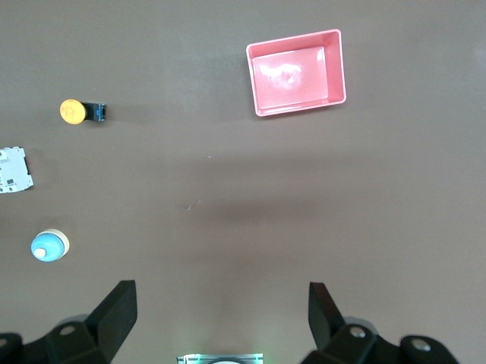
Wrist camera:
Measured from the camera's view, what's the offset of the white circuit breaker at (16, 178) from the pink bin at (296, 71) in left/right, up/down and forward/back?
left 50.8 cm; down 18.8 cm; forward 1.6 cm
right or left: where does the yellow button have to go to get to the pink bin at (296, 71)?
right
Is a gripper opening of 9 cm too small to fit around the yellow button? True or false?
false
can you tell me if the yellow button is down or up from the white circuit breaker in the picture?
up
